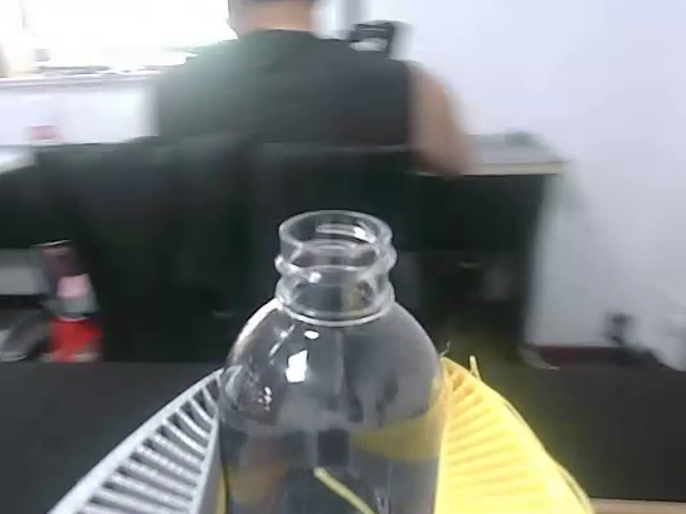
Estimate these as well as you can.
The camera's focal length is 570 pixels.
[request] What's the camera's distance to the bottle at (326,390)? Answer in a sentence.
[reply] Seen from the camera, the bottle at (326,390) lies at a depth of 10 centimeters.
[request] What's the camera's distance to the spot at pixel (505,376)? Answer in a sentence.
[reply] Seen from the camera, the spot at pixel (505,376) lies at a depth of 68 centimeters.
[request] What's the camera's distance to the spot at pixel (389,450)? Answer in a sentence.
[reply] Seen from the camera, the spot at pixel (389,450) lies at a depth of 10 centimeters.
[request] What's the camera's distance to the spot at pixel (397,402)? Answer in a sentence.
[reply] Seen from the camera, the spot at pixel (397,402) lies at a depth of 10 centimeters.
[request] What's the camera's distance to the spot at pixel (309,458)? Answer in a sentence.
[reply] Seen from the camera, the spot at pixel (309,458) lies at a depth of 10 centimeters.
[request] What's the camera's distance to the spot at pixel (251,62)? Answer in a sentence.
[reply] Seen from the camera, the spot at pixel (251,62) lies at a depth of 88 centimeters.
